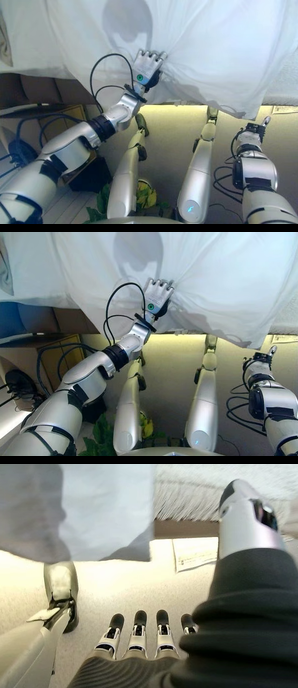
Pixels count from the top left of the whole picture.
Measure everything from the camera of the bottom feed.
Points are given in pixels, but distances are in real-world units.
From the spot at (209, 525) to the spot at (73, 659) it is 0.474m.
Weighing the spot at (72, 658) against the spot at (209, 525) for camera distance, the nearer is the spot at (209, 525).
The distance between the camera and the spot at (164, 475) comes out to 0.176m.
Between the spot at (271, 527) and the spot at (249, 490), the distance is 0.022m.
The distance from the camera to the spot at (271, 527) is 0.058m.
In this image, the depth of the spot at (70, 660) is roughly 0.416m.
